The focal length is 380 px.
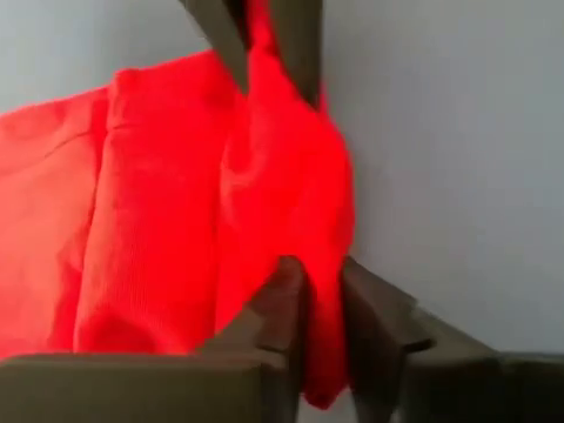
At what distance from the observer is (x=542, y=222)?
0.351 ft

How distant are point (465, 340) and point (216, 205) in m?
0.086

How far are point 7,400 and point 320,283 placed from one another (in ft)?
0.224

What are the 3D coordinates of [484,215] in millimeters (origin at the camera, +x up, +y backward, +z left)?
(-1, -112, -60)

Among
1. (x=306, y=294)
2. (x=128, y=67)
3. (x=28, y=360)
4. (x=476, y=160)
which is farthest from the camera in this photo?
(x=128, y=67)

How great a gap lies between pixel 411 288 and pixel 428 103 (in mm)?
63

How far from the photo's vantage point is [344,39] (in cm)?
14.7

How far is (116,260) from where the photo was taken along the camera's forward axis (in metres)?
0.122

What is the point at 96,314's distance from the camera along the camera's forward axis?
0.117 meters

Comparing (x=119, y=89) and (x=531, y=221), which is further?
(x=119, y=89)

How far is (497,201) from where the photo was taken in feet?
0.368

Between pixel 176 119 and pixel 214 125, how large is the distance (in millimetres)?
14

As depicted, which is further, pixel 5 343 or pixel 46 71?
pixel 46 71

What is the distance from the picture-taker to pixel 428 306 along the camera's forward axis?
0.351ft

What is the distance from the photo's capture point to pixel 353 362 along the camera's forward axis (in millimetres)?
89

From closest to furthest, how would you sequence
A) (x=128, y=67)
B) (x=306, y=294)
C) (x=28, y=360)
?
1. (x=28, y=360)
2. (x=306, y=294)
3. (x=128, y=67)

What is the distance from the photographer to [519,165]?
114mm

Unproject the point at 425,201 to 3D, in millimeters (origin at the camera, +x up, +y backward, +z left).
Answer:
(3, -118, -45)

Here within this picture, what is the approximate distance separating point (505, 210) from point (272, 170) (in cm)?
6.9

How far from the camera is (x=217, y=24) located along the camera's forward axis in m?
0.116

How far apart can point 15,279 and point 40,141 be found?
0.056 meters

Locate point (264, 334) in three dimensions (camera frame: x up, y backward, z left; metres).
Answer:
(-0.021, -0.064, 0.003)

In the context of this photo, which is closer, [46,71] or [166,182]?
[166,182]
